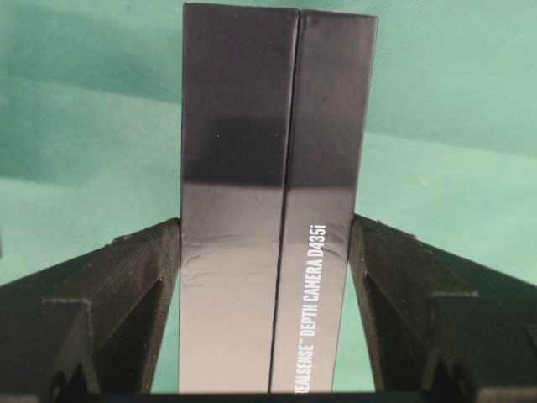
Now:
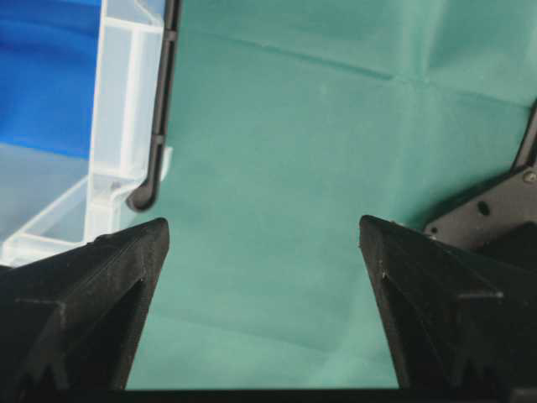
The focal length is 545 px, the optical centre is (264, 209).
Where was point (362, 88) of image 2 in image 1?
out of view
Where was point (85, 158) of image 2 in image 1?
out of view
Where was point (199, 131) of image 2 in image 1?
out of view
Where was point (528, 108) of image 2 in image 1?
out of view
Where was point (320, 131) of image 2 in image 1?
out of view
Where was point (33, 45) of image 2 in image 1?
out of view
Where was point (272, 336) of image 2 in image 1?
out of view
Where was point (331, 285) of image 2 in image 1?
out of view
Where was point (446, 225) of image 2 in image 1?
out of view
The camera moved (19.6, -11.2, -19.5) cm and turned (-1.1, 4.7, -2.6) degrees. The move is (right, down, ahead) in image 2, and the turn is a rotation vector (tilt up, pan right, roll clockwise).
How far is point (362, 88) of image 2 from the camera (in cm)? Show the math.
In image 1: out of view, so can't triangulate
Depth ≈ 40.5 cm
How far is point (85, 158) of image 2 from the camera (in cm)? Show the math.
In image 1: out of view, so can't triangulate
Depth ≈ 40.9 cm
